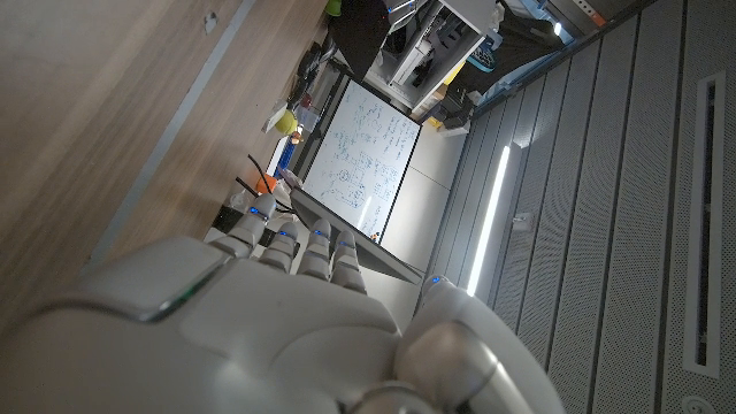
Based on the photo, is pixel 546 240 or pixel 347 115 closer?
pixel 546 240

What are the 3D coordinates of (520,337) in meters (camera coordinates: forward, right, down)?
(1.496, 0.924, 0.675)

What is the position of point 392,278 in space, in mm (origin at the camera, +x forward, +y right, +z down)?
(2516, 293, 600)

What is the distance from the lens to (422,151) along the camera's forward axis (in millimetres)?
2809

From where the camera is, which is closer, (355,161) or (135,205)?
(135,205)

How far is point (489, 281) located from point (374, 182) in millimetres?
1157

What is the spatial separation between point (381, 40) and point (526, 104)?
2.110 meters

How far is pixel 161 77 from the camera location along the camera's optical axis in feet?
0.585

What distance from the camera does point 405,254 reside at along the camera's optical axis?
2.610 meters

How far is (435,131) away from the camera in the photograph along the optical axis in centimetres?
288.6

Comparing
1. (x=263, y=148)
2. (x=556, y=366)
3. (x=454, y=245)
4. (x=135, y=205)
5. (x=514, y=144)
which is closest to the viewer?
(x=135, y=205)

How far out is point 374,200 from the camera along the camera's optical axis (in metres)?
2.241

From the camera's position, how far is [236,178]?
0.489m

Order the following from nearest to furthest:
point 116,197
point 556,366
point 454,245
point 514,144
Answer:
point 116,197 < point 556,366 < point 514,144 < point 454,245

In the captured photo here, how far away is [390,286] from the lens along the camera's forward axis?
2503 mm

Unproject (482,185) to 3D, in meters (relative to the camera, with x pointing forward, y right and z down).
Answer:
(2.379, 1.115, -0.237)

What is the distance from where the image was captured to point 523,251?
1.710m

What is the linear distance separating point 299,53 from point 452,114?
94.95 inches

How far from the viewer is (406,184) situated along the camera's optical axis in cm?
270.7

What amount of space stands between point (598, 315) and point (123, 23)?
1723 mm

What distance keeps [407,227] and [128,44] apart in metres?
2.592

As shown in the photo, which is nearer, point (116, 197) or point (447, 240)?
point (116, 197)

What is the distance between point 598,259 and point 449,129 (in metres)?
1.787
